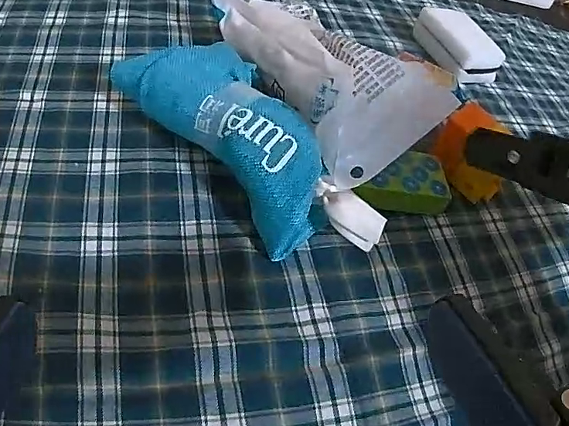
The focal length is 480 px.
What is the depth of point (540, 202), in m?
0.242
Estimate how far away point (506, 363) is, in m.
0.072
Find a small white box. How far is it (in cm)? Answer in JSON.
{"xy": [452, 38], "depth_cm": 30.1}
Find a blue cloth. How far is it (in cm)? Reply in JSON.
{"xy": [199, 90], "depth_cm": 18.7}
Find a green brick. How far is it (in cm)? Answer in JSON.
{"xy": [409, 184], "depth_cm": 20.9}
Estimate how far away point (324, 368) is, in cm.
15.7
